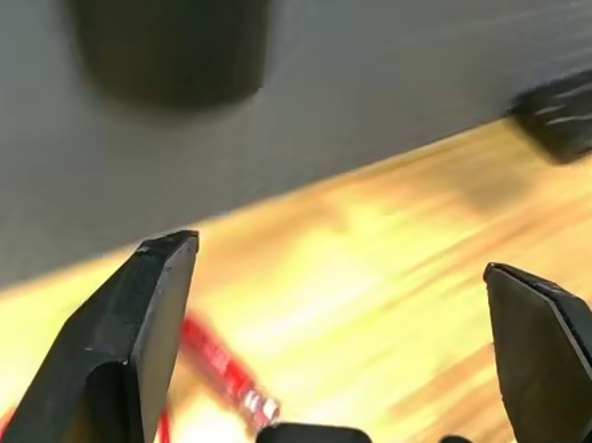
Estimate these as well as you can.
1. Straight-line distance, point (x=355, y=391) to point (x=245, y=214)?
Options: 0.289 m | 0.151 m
0.151 m
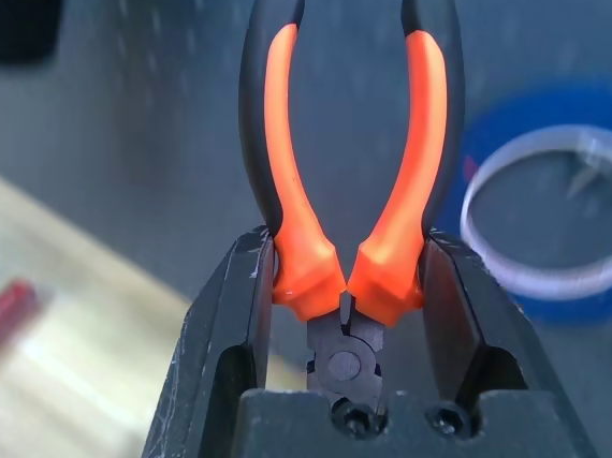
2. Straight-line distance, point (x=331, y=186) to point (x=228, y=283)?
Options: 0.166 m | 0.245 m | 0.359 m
0.166 m
